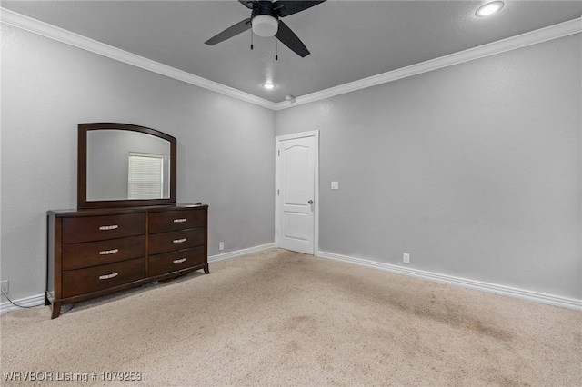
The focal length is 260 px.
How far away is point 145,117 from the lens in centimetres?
326

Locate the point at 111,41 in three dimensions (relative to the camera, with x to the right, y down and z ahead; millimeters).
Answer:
(-1927, -1634, 2812)

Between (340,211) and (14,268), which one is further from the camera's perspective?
(340,211)

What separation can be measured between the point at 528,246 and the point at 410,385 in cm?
218

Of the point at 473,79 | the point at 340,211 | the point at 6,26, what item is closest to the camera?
the point at 6,26

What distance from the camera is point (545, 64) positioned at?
2.61 metres

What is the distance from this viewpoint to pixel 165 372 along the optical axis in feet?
5.28

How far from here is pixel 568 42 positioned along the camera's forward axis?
2.51m

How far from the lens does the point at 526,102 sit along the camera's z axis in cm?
269

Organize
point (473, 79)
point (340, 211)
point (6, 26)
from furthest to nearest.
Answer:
point (340, 211) → point (473, 79) → point (6, 26)

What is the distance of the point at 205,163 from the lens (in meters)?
3.90

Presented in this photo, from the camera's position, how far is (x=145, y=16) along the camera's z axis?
240cm

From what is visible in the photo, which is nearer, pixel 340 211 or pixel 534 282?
pixel 534 282

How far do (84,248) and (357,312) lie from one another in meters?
2.57

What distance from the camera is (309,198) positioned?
4.47 metres

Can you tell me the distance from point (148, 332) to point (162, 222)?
1.24m

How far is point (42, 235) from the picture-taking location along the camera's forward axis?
8.38 ft

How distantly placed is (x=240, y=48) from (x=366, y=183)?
7.87 ft

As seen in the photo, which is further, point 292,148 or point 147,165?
point 292,148

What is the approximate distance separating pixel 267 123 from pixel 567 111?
3.89 meters

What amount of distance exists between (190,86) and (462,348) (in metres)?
4.15

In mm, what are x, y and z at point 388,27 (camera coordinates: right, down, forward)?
(951, -1614, 2549)

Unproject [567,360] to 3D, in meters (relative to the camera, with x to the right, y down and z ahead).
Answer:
(1.84, 1.11, 1.74)
